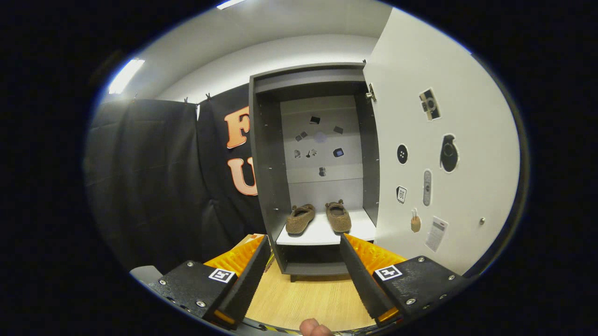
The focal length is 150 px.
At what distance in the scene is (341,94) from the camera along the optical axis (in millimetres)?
587

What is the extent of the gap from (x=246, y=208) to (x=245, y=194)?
117 millimetres

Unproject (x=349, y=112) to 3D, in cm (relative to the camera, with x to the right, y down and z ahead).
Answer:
(21.1, -32.2, 62.6)

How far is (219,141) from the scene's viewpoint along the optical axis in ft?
3.119

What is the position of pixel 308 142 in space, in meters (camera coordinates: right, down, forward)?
(0.023, -0.165, 0.673)

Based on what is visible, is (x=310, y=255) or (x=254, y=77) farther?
(x=310, y=255)

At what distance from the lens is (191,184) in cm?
89.5

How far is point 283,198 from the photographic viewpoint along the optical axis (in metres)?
0.622

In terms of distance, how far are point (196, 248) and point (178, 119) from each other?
1.125 m

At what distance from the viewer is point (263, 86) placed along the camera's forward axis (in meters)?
0.406

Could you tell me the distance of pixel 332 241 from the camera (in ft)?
1.429

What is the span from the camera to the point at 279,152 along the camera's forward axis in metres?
0.619

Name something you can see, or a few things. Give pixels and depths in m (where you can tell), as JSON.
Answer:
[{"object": "tall grey shoe cabinet", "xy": [268, 168], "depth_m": 0.496}, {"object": "light wooden floor", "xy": [308, 298]}, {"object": "small knob", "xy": [481, 220]}, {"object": "white shelf", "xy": [322, 235], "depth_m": 0.476}]

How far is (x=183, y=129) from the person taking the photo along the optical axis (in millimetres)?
852

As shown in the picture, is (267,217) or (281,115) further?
(281,115)

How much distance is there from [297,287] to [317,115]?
2.915ft

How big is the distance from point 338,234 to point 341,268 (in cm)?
19.2
